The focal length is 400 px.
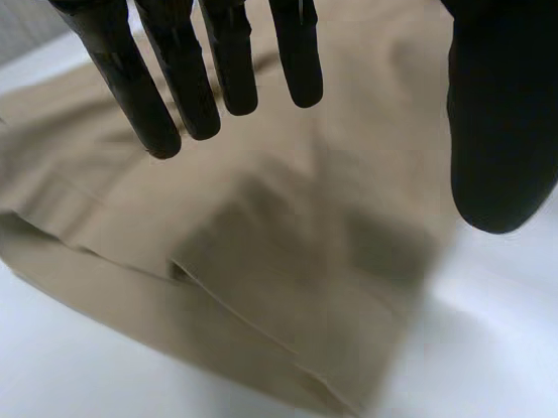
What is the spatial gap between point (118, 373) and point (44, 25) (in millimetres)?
705

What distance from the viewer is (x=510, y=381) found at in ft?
0.458

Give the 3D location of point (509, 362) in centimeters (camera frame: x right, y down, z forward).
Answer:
(8.5, 5.7, 14.4)

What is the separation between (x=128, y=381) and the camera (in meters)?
0.181

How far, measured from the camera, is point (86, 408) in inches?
6.77

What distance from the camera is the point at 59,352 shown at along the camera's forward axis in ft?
0.646

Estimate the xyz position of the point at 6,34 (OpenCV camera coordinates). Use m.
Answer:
(-0.439, -0.283, 0.648)

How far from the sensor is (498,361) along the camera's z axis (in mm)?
145

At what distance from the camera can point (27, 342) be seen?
0.674ft

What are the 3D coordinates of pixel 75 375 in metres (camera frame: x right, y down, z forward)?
(-0.093, 0.076, 0.185)

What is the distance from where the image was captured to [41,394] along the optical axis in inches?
7.23

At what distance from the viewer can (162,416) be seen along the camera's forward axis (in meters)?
0.167

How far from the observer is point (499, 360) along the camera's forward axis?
0.476 ft
